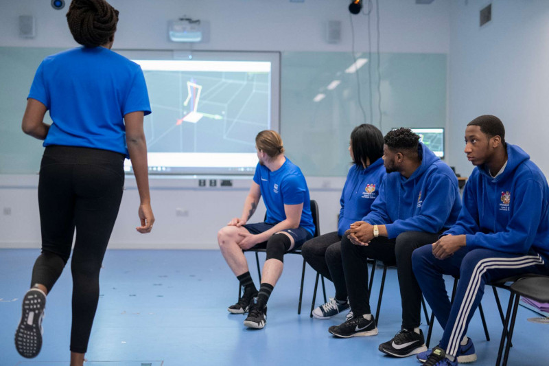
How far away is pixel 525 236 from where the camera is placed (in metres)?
2.02

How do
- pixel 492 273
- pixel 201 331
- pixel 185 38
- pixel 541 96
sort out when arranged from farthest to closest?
pixel 185 38 → pixel 541 96 → pixel 201 331 → pixel 492 273

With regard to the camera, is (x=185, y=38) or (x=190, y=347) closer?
(x=190, y=347)

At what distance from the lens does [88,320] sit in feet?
5.46

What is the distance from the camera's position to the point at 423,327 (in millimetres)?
2793

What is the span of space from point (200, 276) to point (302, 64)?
2.71 meters

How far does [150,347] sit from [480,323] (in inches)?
69.0

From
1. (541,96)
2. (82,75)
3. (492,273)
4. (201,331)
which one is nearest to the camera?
(82,75)

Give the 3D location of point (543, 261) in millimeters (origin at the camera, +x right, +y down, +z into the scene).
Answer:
(1072, 312, 2096)

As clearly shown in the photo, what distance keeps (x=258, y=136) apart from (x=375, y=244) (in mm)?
1000

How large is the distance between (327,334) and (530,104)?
2.60m

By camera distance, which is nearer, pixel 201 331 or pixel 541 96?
pixel 201 331

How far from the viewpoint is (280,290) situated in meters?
3.69

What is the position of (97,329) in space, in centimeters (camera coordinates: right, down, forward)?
(-89, 74, 265)

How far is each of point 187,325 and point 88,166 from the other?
55.2 inches

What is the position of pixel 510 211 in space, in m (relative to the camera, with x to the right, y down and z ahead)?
(0.95, 0.11, 2.11)

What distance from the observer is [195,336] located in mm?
2602

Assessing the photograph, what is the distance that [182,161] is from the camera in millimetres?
5703

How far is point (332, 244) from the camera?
2.88m

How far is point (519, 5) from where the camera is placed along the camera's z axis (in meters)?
4.21

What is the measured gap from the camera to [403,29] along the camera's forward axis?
577cm

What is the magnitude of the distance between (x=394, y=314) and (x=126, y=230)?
3487mm
